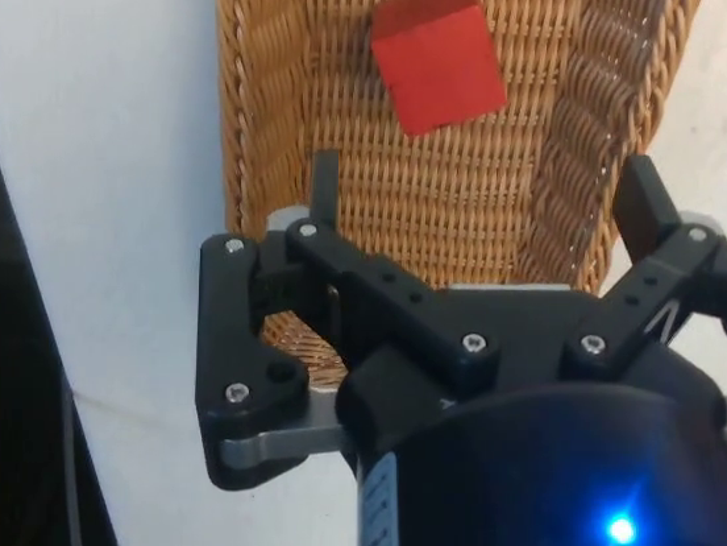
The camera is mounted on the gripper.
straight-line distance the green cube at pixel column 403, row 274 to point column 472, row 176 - Can't see any green cube
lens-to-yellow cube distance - Not found
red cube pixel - column 439, row 50
